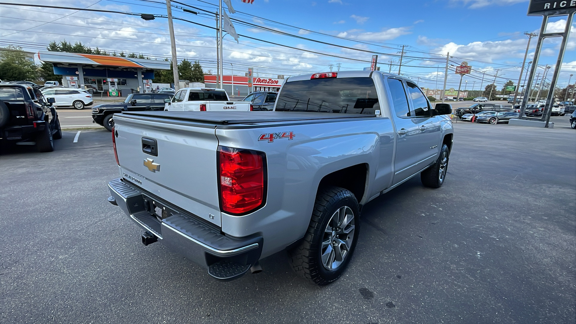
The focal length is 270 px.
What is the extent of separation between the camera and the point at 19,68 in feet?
169

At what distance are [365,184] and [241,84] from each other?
65595 millimetres

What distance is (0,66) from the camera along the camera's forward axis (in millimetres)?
48156

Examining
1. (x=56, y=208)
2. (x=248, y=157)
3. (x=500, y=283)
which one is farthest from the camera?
(x=56, y=208)

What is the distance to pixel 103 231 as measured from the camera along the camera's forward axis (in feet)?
10.8

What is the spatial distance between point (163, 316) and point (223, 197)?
3.75ft

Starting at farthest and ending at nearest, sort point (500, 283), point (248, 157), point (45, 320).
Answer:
1. point (500, 283)
2. point (45, 320)
3. point (248, 157)

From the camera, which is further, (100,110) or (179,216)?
(100,110)

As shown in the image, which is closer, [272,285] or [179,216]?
[179,216]

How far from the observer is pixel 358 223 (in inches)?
107

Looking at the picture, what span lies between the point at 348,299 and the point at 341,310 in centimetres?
16

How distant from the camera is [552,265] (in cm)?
288

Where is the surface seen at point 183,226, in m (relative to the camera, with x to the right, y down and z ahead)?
(-0.73, 0.45, 1.90)

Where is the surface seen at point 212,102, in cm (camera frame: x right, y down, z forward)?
(-321, -251, 1162)

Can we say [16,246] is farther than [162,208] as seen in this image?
Yes

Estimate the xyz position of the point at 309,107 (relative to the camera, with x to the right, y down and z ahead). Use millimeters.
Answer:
(310, -783, 3963)

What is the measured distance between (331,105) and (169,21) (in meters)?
20.5

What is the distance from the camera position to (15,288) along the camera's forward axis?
7.61 feet

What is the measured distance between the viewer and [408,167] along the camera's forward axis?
372 cm

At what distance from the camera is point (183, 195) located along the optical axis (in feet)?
6.68

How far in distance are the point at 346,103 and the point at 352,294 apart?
2.27 m

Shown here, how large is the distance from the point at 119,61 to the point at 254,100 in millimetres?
30264

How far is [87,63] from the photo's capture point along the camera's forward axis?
34.6 metres
